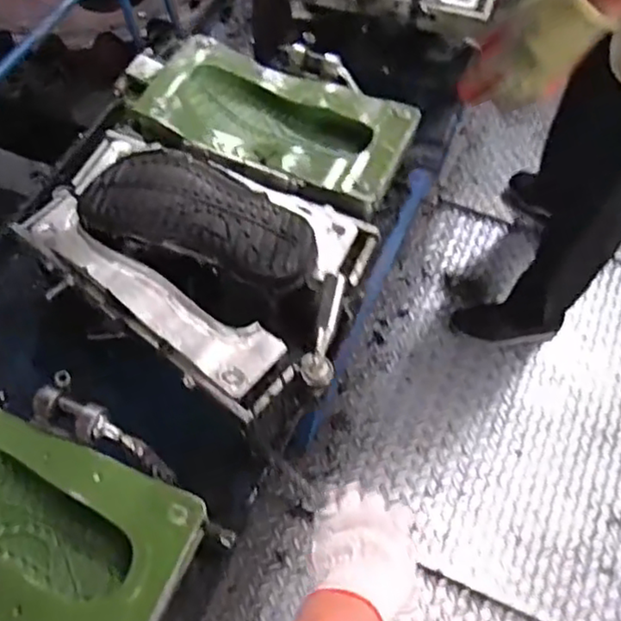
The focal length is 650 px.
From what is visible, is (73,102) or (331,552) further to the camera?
(73,102)

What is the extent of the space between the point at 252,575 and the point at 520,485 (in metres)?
0.913

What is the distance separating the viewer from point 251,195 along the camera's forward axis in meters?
0.723

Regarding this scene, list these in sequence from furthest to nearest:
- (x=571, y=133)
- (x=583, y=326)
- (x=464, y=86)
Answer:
(x=583, y=326) → (x=571, y=133) → (x=464, y=86)

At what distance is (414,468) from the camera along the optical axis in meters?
1.412

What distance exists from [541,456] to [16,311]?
1.110 metres

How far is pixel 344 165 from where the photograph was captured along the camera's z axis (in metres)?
0.771

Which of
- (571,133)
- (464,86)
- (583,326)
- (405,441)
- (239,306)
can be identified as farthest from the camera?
(583,326)

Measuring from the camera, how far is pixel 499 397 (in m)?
1.511

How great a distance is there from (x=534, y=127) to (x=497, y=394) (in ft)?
2.780

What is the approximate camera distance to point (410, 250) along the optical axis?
1697 millimetres

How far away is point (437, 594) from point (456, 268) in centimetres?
79.4

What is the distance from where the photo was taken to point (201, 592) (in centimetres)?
67.0

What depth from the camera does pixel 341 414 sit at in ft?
4.811

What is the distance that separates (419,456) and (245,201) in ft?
2.917

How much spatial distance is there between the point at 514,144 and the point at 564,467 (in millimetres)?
932

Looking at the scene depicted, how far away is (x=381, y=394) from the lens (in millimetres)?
1499

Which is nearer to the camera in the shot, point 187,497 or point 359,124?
point 187,497

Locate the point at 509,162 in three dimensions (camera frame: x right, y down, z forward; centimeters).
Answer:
(53.7, -40.3, 189.4)

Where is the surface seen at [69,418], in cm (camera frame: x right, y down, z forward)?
(-23.9, 10.7, 61.4)

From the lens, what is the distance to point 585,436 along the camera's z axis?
1.480 meters

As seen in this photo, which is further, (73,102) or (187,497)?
(73,102)

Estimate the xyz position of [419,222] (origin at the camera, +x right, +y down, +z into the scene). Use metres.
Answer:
(0.271, -0.223, 1.740)
